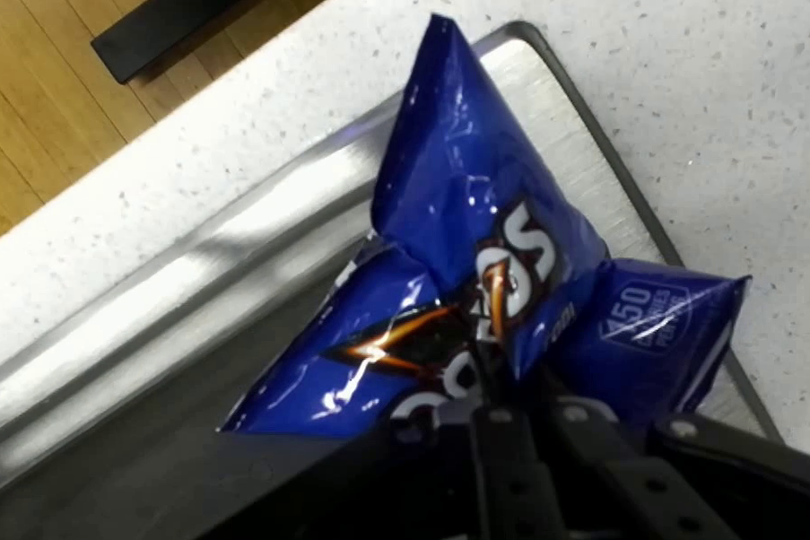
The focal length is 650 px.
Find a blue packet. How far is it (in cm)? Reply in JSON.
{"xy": [637, 355], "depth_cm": 15.2}
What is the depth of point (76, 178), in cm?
108.5
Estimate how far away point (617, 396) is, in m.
0.153
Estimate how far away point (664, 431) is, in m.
0.116
